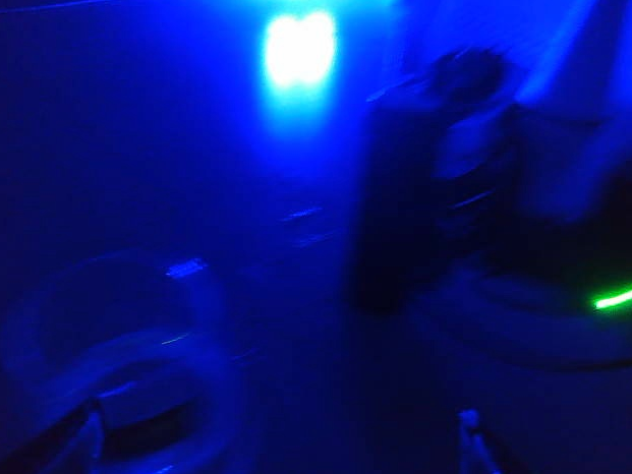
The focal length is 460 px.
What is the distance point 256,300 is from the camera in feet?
1.49

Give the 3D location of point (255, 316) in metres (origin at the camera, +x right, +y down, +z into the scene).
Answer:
(-0.057, 0.076, 0.440)

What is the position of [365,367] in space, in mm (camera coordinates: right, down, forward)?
(44, 114, 403)

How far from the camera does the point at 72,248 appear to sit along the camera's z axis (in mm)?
495

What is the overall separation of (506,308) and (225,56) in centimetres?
78.5

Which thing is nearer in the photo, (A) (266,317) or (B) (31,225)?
(A) (266,317)

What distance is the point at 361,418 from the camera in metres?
0.36

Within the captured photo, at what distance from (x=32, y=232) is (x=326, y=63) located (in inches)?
27.67

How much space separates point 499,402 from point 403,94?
26.3cm

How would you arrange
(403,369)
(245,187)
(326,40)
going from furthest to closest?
(326,40) > (245,187) > (403,369)

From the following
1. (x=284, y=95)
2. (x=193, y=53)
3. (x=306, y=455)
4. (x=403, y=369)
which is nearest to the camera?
(x=306, y=455)

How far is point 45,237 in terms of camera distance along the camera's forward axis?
19.92 inches

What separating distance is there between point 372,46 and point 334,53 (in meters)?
0.13

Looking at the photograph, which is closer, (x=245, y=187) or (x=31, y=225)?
(x=31, y=225)

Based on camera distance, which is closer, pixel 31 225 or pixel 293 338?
pixel 293 338

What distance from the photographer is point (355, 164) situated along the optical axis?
0.68 m

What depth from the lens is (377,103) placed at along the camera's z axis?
0.34 m

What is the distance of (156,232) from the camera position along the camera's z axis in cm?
52.6

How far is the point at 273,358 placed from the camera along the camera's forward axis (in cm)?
40.4

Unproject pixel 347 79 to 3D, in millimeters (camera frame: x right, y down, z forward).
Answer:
(64, -321, 941)

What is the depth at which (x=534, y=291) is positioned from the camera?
49.6cm

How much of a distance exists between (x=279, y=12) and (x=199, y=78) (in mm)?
531

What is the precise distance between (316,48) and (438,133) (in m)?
0.82
